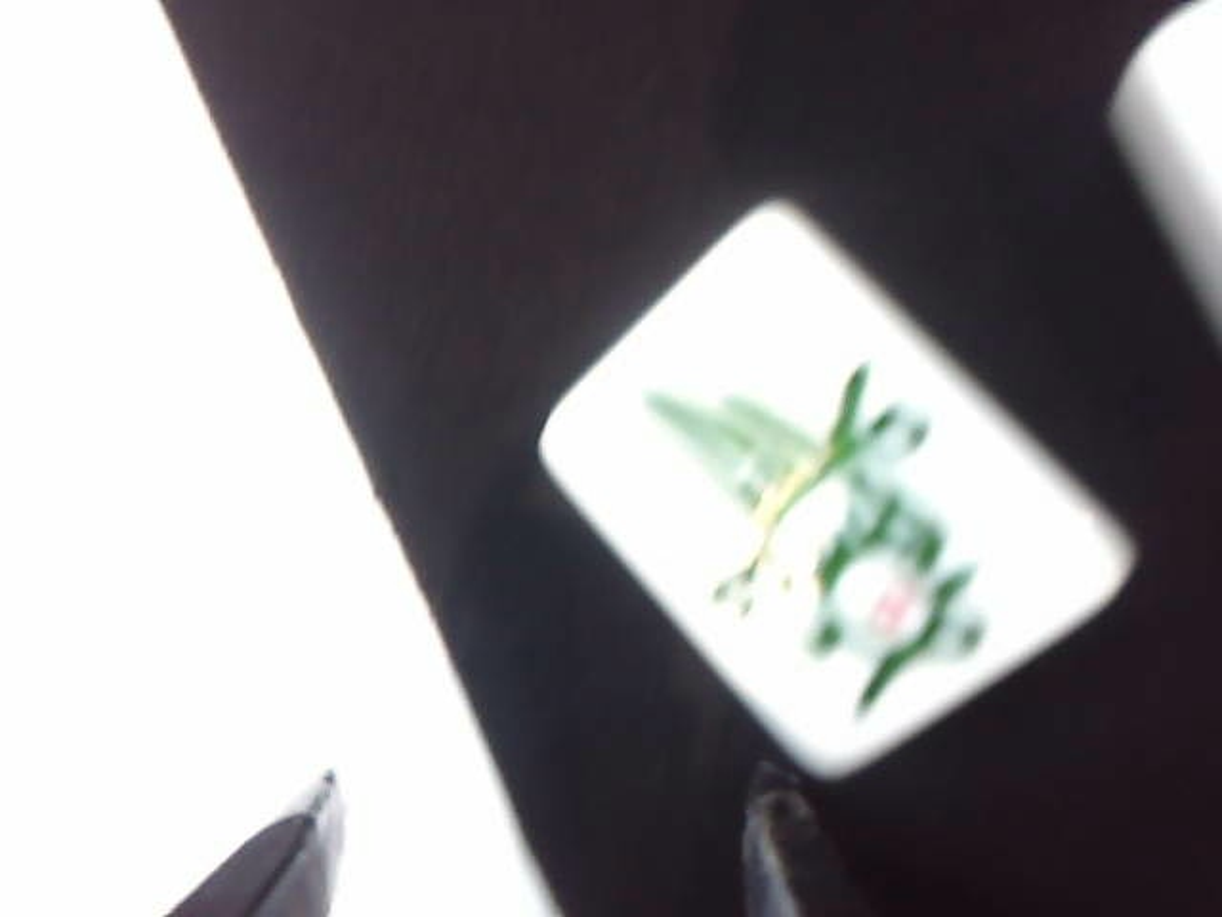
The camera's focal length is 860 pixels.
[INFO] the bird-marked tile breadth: 4.2 cm
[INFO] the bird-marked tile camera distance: 7.2 cm
